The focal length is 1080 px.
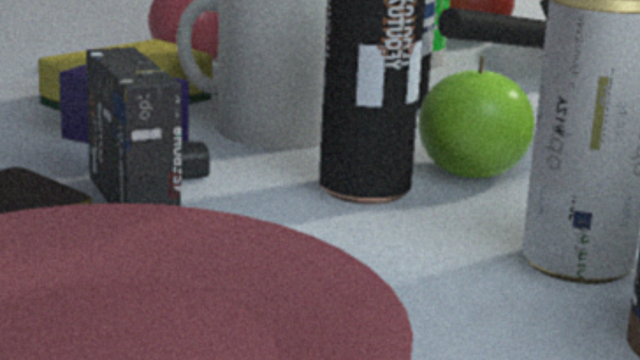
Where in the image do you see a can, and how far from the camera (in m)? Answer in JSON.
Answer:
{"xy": [371, 74], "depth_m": 0.572}

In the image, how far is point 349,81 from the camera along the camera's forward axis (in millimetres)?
577

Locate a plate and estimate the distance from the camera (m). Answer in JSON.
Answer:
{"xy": [92, 355], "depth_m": 0.420}

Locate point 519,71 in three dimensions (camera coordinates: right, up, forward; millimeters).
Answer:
(166, 91, 911)

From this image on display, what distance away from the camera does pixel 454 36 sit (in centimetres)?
76.0

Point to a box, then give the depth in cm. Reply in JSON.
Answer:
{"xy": [132, 127], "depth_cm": 52.9}

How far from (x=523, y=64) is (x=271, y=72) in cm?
33.5

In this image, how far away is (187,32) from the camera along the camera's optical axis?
0.729 m

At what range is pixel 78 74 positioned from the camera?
2.192 feet

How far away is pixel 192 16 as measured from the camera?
72.3 centimetres

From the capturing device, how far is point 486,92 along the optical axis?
2.033ft

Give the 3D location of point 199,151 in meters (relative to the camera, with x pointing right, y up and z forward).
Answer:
(-0.070, 0.016, 0.619)

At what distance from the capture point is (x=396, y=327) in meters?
0.419

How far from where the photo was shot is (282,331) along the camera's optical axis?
0.444 metres
